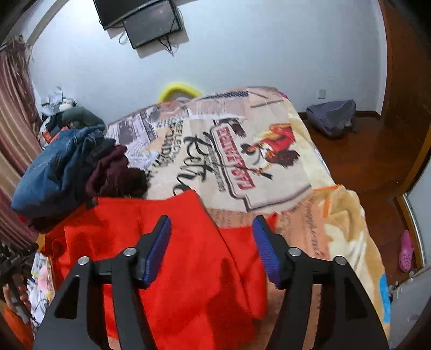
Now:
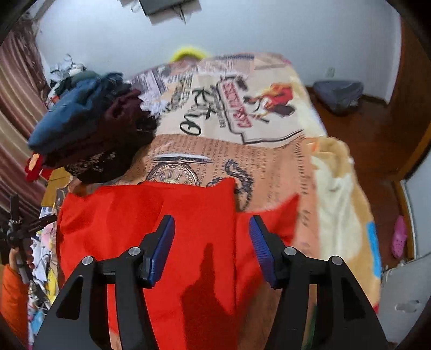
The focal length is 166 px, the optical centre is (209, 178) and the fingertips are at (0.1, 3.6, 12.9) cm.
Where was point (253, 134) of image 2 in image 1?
[257, 197]
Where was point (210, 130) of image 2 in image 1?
[208, 197]
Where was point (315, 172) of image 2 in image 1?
[330, 245]
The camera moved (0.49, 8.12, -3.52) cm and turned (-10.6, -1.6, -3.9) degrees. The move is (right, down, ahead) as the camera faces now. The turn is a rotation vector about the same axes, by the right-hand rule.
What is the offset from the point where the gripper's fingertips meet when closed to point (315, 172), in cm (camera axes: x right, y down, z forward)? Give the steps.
In image 1: (330, 245)
Lens distortion: too large to triangulate
Estimated depth ~ 21.4 cm
Right of the camera ~ 16.0 cm
Down from the camera ~ -1.0 cm
From the fingertips = (right, down, depth) - fingertips = (16.0, -1.0, 21.4) - (0.1, 3.6, 12.9) = (15.9, -4.6, 8.5) cm
Between the fingers? no
